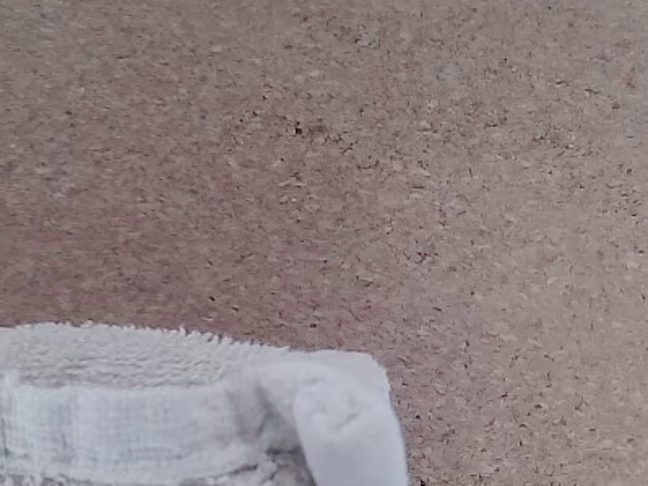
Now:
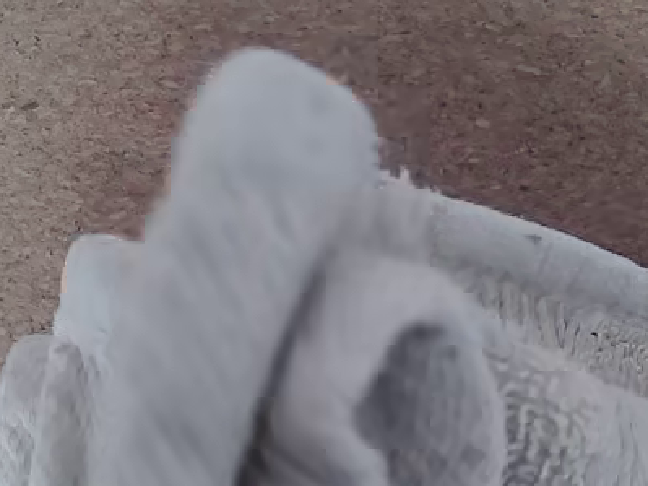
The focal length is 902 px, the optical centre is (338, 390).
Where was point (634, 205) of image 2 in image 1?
out of view
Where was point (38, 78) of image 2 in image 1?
out of view
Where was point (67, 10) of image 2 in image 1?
out of view
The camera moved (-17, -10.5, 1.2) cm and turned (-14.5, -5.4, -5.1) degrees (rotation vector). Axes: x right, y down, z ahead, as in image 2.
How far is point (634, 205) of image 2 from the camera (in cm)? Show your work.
Match in image 1: out of view, so can't triangulate
Depth ~ 13.3 cm
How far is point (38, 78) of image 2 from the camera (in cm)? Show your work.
Match in image 1: out of view, so can't triangulate
Depth ~ 12.9 cm
